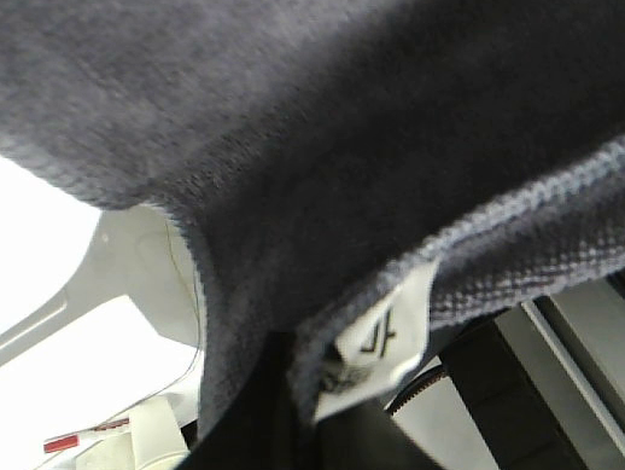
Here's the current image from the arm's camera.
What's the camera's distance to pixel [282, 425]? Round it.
about 8 centimeters
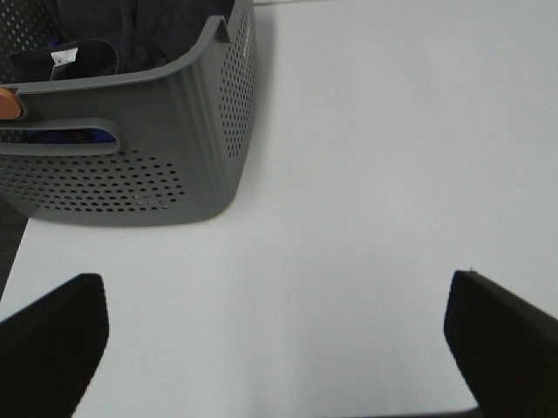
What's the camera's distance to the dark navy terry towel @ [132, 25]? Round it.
about 49 centimeters
